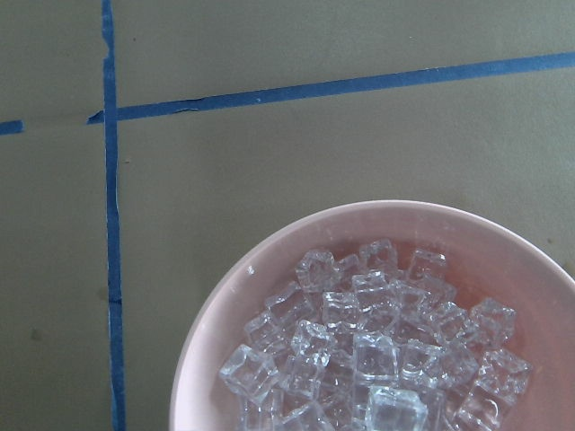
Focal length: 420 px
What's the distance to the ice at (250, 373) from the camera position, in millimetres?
Roughly 238 millimetres
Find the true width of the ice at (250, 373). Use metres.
Roughly 0.03 metres
